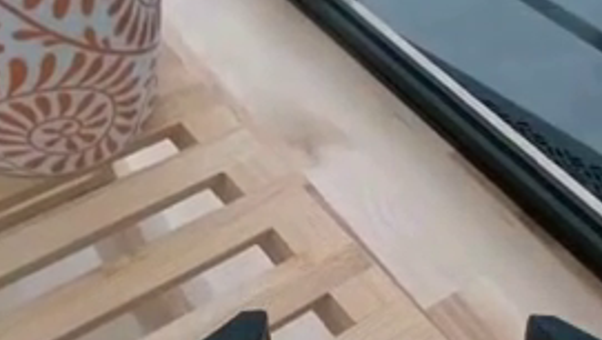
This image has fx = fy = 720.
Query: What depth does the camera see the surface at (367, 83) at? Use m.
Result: Approx. 0.516 m
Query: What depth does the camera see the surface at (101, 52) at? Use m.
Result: Approx. 0.191 m
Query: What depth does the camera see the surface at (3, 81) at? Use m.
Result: Approx. 0.183 m
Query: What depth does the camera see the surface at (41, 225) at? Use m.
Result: Approx. 0.204 m
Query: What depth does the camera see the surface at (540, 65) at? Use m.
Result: Approx. 1.963 m
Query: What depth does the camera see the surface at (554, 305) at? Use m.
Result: Approx. 0.382 m
